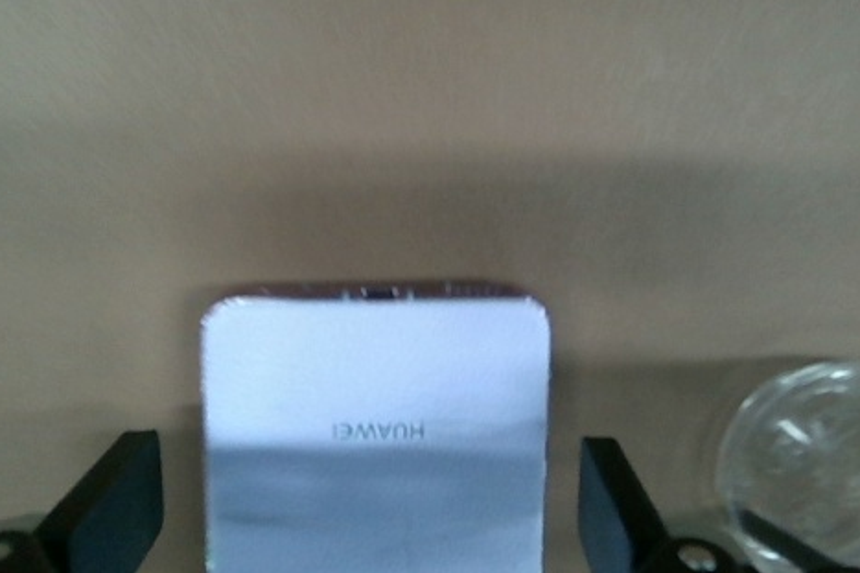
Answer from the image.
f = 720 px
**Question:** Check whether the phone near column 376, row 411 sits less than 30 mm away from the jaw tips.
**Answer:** Yes.

